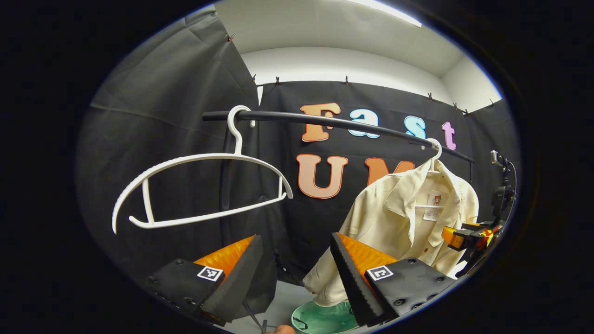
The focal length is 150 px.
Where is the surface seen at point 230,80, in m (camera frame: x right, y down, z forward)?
(-0.354, -0.531, 0.598)

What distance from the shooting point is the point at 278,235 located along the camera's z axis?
1.018 m

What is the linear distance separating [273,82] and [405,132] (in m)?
1.147

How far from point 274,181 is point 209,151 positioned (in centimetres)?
55.6

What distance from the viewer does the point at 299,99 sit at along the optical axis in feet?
3.357

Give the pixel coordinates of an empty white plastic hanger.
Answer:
(200,185)

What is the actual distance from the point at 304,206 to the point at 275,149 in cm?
49.7

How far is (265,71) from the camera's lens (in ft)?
3.541

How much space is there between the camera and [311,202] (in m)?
0.955

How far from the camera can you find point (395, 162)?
0.814m

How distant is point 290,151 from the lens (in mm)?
1014

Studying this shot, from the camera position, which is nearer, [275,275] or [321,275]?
[321,275]

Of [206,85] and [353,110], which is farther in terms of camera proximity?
[353,110]

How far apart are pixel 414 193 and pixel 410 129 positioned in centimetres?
87.5

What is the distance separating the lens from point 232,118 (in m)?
0.208

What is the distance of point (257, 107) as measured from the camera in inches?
40.75

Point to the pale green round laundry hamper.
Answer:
(325, 319)

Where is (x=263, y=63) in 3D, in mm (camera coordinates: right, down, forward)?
(-332, -1180, 1085)

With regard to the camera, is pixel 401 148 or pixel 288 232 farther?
pixel 288 232
